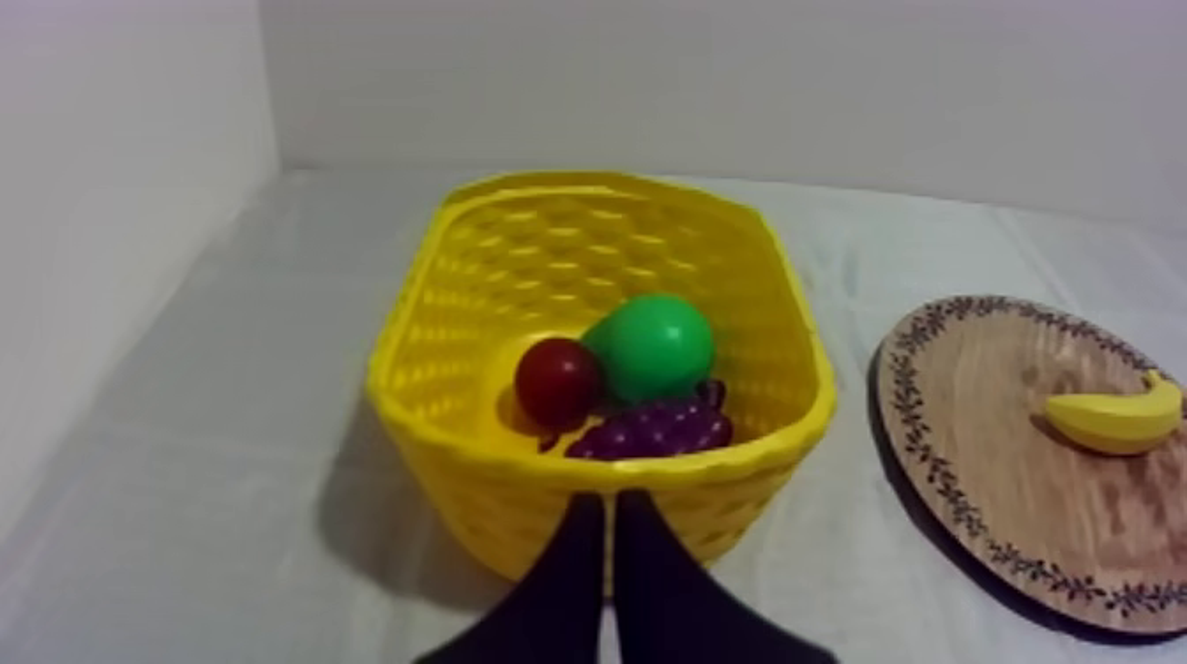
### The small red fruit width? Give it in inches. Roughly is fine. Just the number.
2

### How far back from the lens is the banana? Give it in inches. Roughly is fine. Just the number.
14

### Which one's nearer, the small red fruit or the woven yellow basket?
small red fruit

